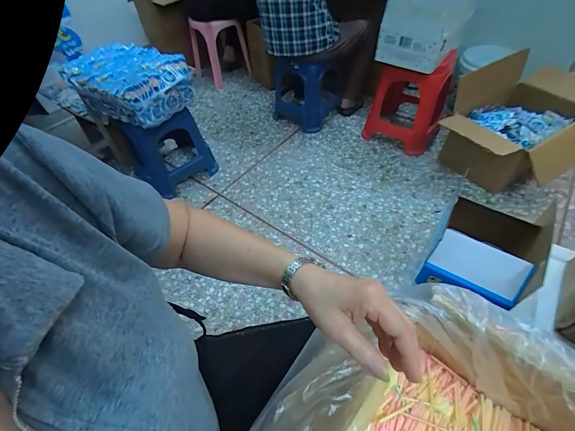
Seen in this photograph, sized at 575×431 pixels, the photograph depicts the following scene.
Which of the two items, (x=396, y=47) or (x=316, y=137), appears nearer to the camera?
(x=396, y=47)

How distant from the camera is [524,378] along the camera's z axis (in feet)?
1.130

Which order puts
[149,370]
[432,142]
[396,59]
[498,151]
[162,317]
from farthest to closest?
[432,142] → [396,59] → [498,151] → [162,317] → [149,370]

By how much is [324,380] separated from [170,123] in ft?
4.577

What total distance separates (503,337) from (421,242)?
0.993 m

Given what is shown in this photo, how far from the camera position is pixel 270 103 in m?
2.092

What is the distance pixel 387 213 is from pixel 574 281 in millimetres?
692

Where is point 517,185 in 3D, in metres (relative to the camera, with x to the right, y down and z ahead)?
(1.187, -0.155, 1.505)

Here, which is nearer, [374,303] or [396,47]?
[374,303]

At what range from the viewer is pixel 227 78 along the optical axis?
234.7cm

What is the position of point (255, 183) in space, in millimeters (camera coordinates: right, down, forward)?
(-174, -172, 1570)

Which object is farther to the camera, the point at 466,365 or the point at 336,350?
the point at 466,365

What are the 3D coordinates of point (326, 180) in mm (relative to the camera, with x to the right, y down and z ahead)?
(212, -186, 1568)

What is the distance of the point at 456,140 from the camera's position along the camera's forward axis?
1.335 metres

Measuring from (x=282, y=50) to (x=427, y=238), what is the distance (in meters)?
1.171

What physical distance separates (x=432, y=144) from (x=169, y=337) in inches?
70.67

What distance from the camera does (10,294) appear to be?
0.152 metres

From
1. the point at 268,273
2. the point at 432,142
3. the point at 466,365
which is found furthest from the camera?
the point at 432,142

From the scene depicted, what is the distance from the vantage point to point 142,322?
227 mm

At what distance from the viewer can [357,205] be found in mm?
1437

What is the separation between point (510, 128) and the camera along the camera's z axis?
1.428 metres

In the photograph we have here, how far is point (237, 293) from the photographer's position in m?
1.171

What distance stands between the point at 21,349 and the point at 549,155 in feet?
5.485
